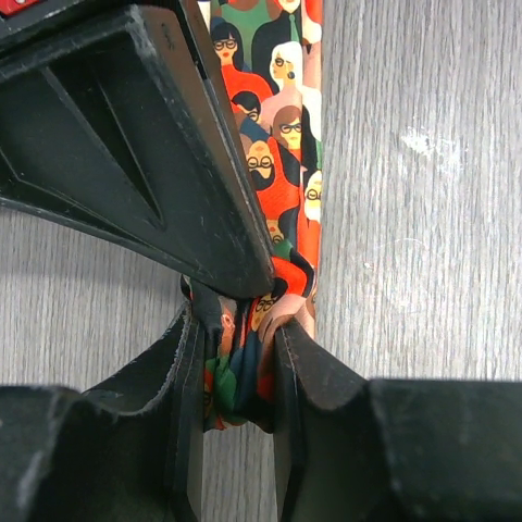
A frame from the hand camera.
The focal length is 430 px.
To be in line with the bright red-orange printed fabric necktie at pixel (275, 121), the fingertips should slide 1.2 cm right.
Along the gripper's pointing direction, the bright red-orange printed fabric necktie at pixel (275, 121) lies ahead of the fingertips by 3.9 cm.
